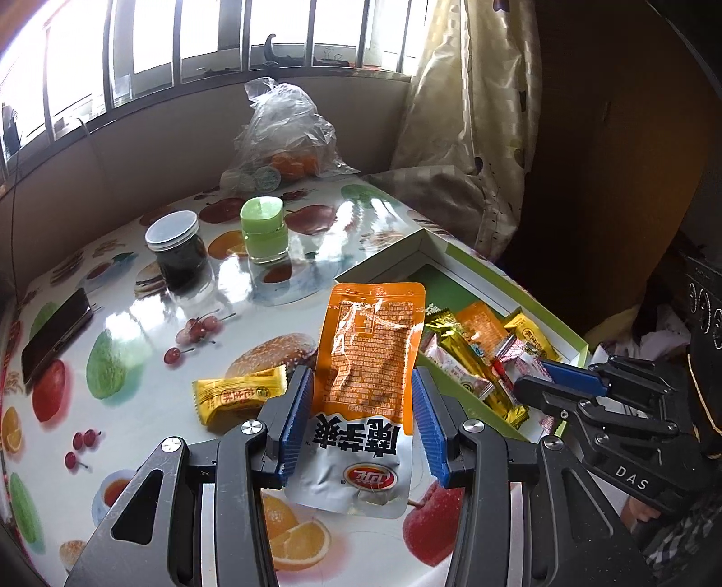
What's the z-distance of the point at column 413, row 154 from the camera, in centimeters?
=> about 66.8 centimeters
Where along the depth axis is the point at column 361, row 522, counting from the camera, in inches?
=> about 5.9 inches
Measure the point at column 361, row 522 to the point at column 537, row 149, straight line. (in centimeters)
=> about 98.3 centimeters
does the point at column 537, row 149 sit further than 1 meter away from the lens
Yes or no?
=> no
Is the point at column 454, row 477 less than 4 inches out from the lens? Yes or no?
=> yes
